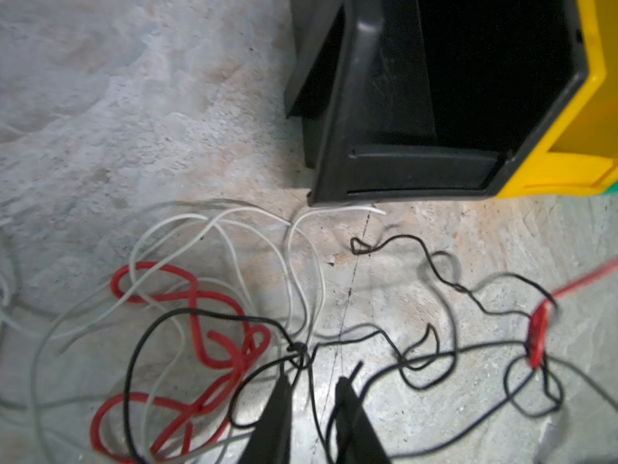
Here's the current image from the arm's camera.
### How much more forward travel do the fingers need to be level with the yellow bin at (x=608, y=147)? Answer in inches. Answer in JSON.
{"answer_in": 5}

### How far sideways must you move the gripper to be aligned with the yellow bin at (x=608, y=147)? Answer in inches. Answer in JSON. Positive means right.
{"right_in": 9}

